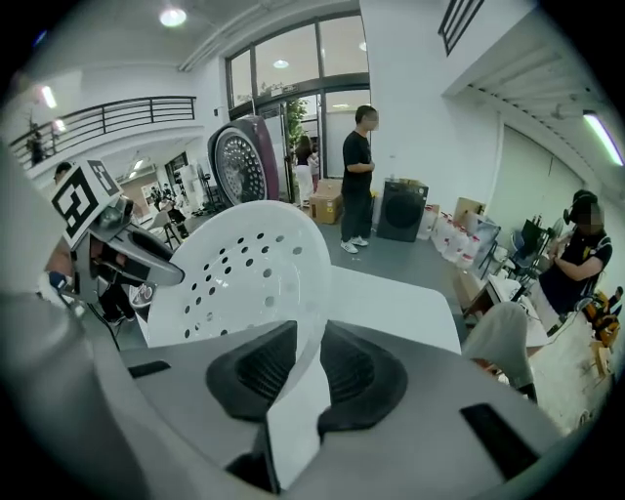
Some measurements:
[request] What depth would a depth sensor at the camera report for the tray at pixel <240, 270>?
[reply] 0.5 ft.
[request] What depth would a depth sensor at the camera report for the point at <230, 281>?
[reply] 0.5 ft.
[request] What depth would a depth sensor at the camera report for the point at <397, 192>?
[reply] 5.7 ft.
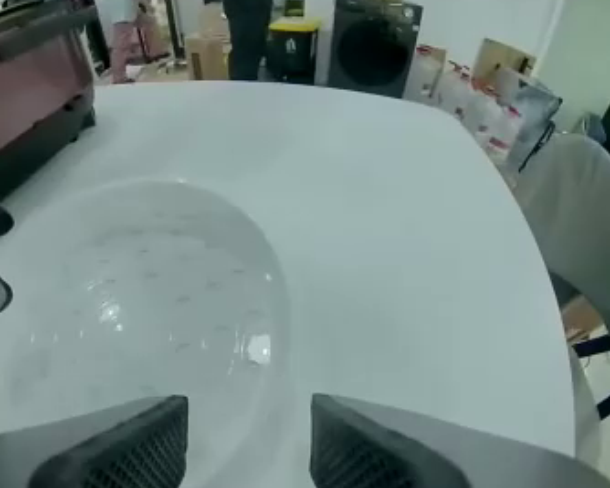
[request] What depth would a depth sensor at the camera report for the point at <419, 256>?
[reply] 0.8 ft.
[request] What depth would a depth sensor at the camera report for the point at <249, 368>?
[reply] 0.5 ft.
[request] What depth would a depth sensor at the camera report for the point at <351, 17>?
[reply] 5.4 ft.
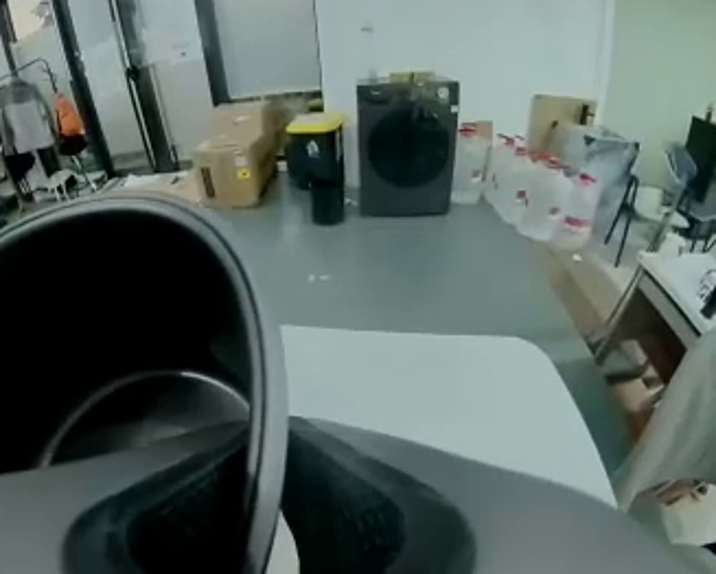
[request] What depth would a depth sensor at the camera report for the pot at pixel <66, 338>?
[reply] 0.5 ft.
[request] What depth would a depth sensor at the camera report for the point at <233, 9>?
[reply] 6.8 ft.
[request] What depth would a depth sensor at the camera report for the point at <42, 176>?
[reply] 8.5 ft.
